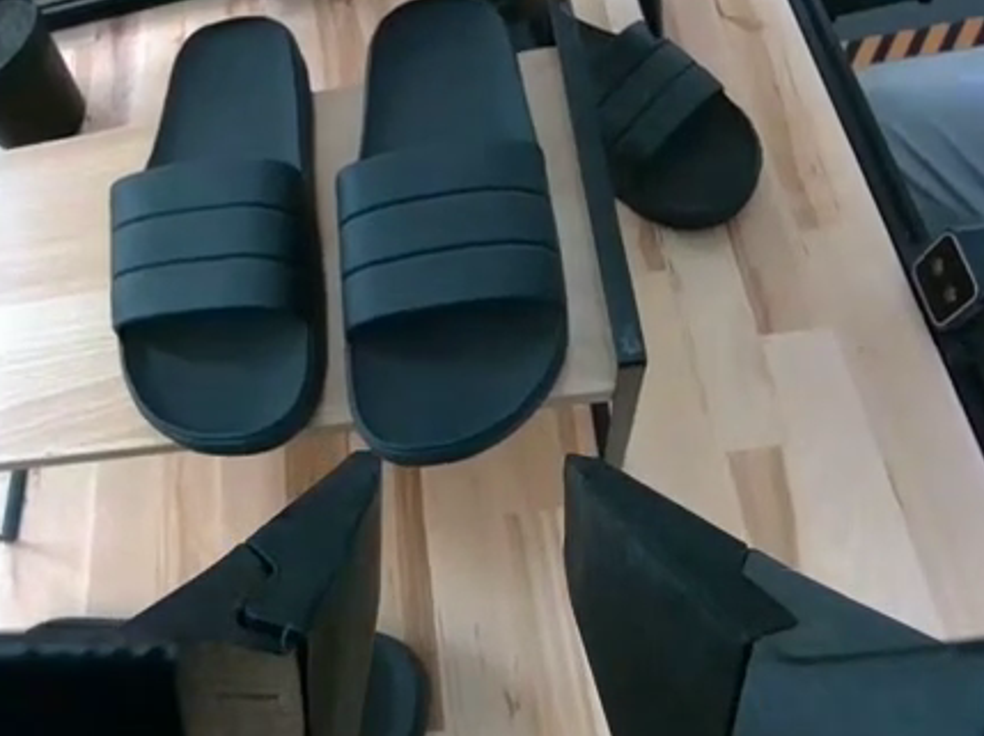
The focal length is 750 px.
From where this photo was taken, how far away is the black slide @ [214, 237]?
Roughly 31.2cm.
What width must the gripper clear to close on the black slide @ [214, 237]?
Around 8.9cm, I'd say.
